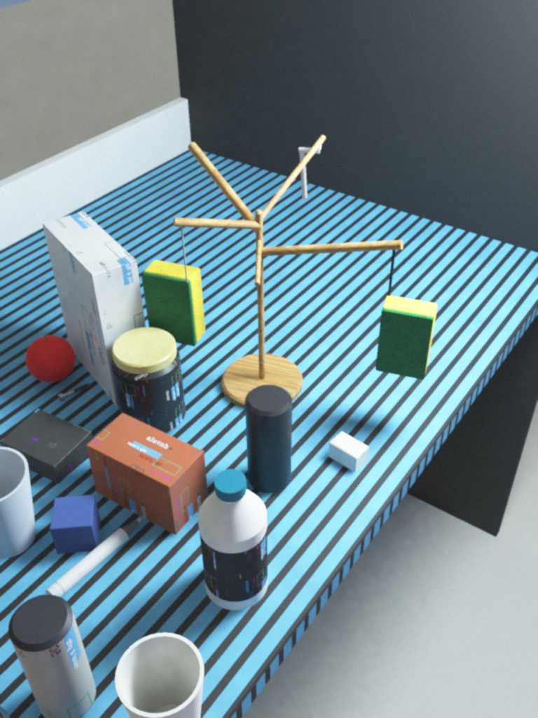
Distance from camera: which is greater, the block near (x=75, y=524) or the spot at pixel (x=94, y=315)?
Options: the spot at pixel (x=94, y=315) | the block near (x=75, y=524)
Answer: the spot at pixel (x=94, y=315)
Okay, the sponge near (x=174, y=301) versus the spot at pixel (x=54, y=17): which one's closer to the camera?
Options: the spot at pixel (x=54, y=17) | the sponge near (x=174, y=301)
Answer: the sponge near (x=174, y=301)
I'm trying to tell which is farther from the camera, the spot at pixel (x=366, y=589) or the can near (x=269, y=437).
Options: the can near (x=269, y=437) | the spot at pixel (x=366, y=589)
Answer: the spot at pixel (x=366, y=589)
Camera distance of the spot at pixel (x=340, y=448)?
Options: 0.928 m | 0.600 m
Answer: 0.928 m
